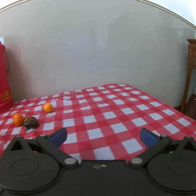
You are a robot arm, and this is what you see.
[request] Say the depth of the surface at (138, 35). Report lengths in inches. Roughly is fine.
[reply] ~21 inches
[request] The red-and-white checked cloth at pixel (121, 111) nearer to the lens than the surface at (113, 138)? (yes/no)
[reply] No
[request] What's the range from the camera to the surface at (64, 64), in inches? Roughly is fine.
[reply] ~20 inches
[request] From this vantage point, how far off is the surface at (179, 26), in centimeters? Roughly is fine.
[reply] ~57 centimeters
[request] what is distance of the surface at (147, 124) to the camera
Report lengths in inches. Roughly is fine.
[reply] ~10 inches
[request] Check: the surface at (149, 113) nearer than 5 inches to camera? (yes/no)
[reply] No
